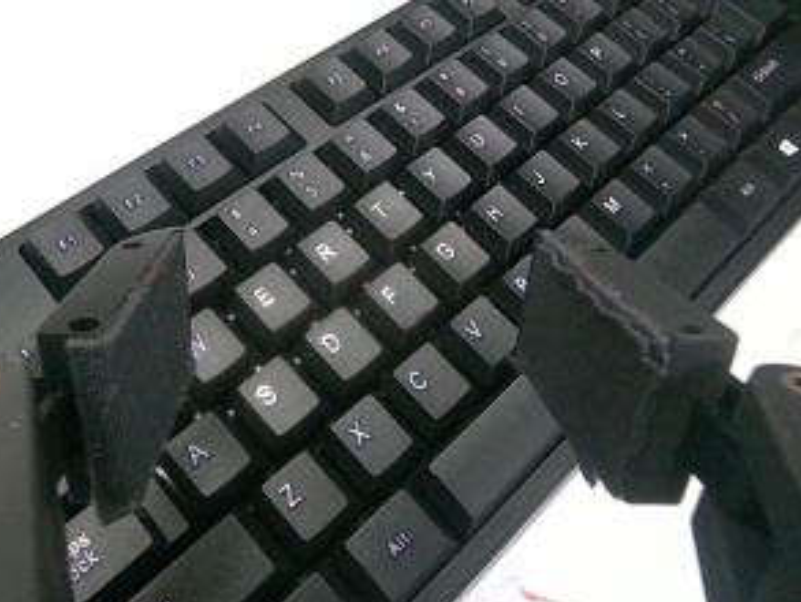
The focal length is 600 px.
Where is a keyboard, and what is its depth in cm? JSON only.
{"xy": [643, 127], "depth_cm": 16.9}
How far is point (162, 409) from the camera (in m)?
0.094
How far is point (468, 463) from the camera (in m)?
0.126
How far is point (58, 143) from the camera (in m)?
0.176
